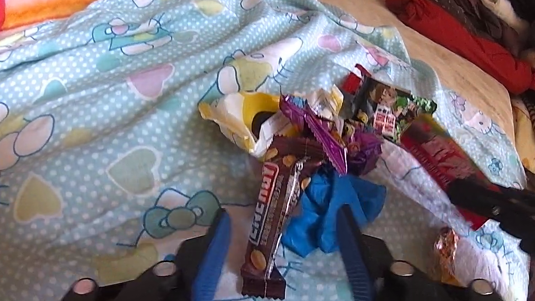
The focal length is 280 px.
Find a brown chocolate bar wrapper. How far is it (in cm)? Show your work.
Location: (291, 158)
Endpoints: (254, 296), (300, 137)
Size in the image = √((300 − 254)² + (296 − 137)²) = 166 px
True size ≈ 8.1 cm
Depth = focal length × true size ÷ size in the image = 280 × 8.1 ÷ 166 = 13.7 cm
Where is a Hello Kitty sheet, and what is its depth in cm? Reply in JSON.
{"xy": [68, 158], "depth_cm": 13.2}
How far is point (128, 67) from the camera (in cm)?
20.6
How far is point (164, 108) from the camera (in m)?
0.171
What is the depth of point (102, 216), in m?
0.122
